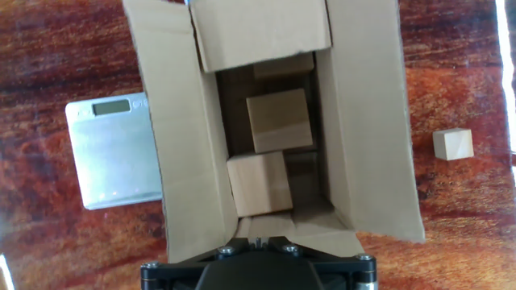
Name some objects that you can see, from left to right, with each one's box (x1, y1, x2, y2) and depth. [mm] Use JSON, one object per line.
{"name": "silver digital scale", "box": [65, 93, 162, 209], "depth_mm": 421}
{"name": "open cardboard box", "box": [123, 0, 424, 262], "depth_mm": 280}
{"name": "wooden block", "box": [227, 152, 293, 217], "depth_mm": 372}
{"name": "wooden block", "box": [247, 89, 313, 153], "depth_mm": 372}
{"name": "wooden block", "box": [253, 52, 314, 79], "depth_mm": 361}
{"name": "wooden block", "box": [433, 128, 474, 160], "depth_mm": 404}

